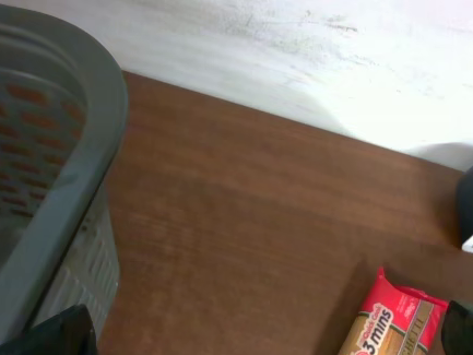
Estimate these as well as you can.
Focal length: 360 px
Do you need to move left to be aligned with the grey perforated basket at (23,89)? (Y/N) Y.
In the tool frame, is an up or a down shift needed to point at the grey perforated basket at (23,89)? Up.
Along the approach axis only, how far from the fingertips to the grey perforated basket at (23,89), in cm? 16.4 centimeters.
